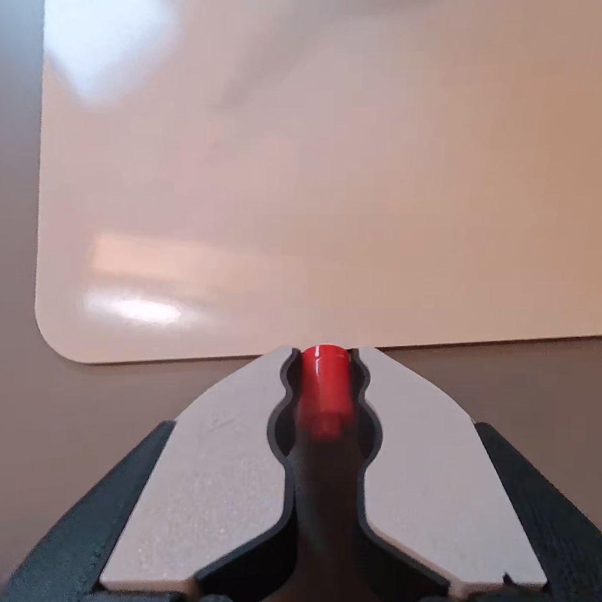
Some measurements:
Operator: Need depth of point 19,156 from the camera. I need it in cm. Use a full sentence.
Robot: Measured from the camera, point 19,156 is 18.3 centimetres away.
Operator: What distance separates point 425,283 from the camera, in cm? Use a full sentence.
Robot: The estimated depth of point 425,283 from the camera is 14.9 centimetres.
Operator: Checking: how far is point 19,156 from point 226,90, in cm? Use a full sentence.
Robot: Measured point to point, point 19,156 and point 226,90 are 8.3 centimetres apart.
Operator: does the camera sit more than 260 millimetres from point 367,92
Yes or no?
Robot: No
